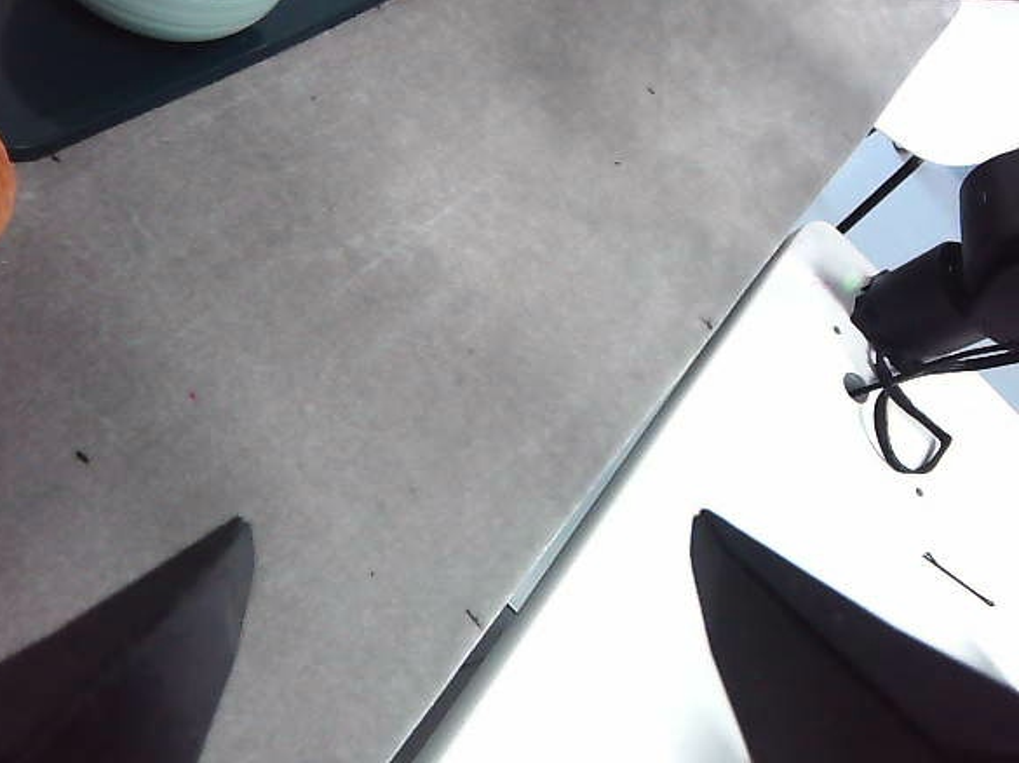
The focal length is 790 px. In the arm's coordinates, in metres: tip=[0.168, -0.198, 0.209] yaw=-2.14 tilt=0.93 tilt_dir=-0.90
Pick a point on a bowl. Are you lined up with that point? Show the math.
Bowl: pixel (166, 4)
Spot straight below the gripper: (264, 675)
Offset right in the picture ~ -0.078 m
Offset up in the picture ~ 0.237 m
Picture right, in the arm's axes = (cos(yaw), sin(yaw)) = (cos(-2.14), sin(-2.14)) = (-0.539, -0.842)
Picture up, in the arm's axes = (-sin(yaw), cos(yaw)) = (0.842, -0.539)
Move = offset right * picture right + offset up * picture up = -0.078 * (-0.539, -0.842) + 0.237 * (0.842, -0.539) = (0.242, -0.062) m
New position = tip + move = (0.168, -0.198) + (0.242, -0.062) = (0.410, -0.260) m
Distance to move = sqrt(0.242**2 + (-0.062)**2) = 0.250 m
Lined up (within 0.02 m)? 0.250 >= 0.02, so no
